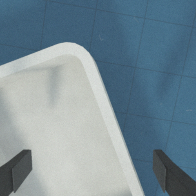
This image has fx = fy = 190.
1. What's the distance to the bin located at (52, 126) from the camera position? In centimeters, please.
19.1 centimeters from the camera.
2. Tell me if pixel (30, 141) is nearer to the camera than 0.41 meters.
yep
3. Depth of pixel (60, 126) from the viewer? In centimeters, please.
It's about 19.1 centimeters away.
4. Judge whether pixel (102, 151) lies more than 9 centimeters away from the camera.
yep
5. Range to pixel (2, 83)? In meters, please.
It's roughly 0.161 meters from the lens.
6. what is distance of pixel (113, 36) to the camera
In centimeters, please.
The depth is 18.1 centimeters.
